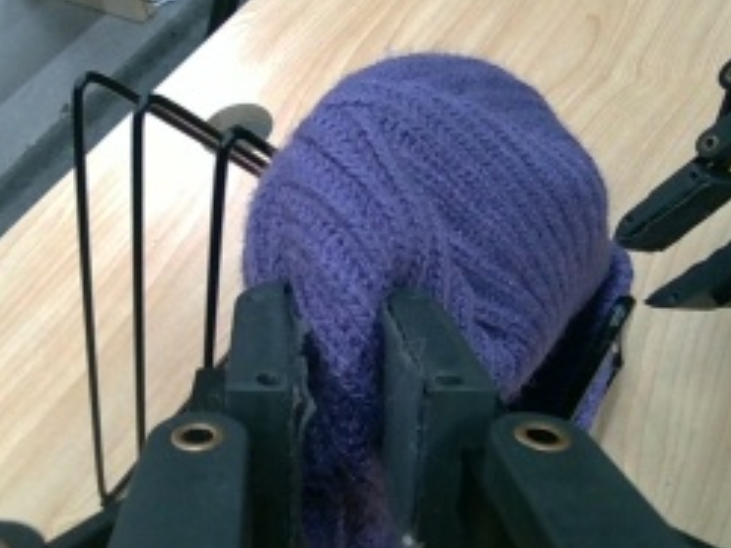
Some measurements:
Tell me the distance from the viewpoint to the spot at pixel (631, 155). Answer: I'd say 0.375 m.
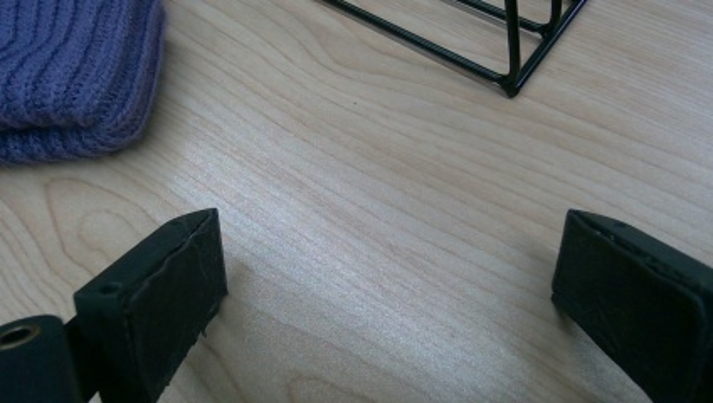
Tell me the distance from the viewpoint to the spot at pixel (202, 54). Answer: I'd say 0.139 m.
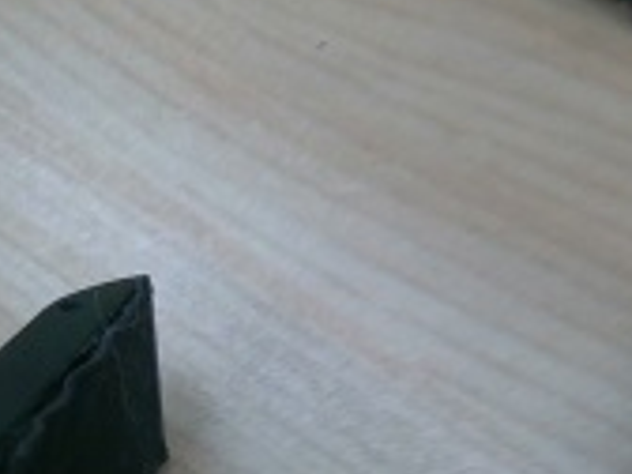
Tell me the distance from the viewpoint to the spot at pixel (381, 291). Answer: I'd say 0.112 m.
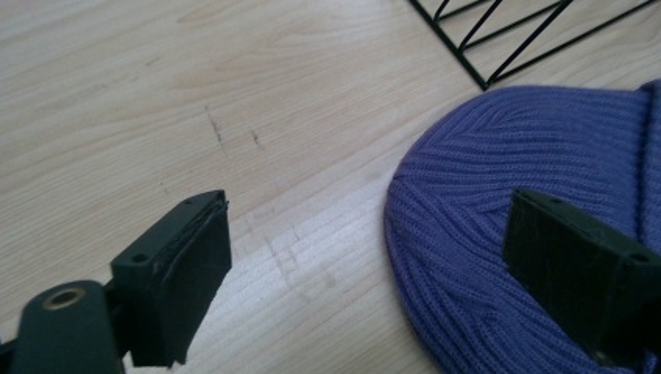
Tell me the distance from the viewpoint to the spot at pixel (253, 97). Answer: I'd say 0.228 m.
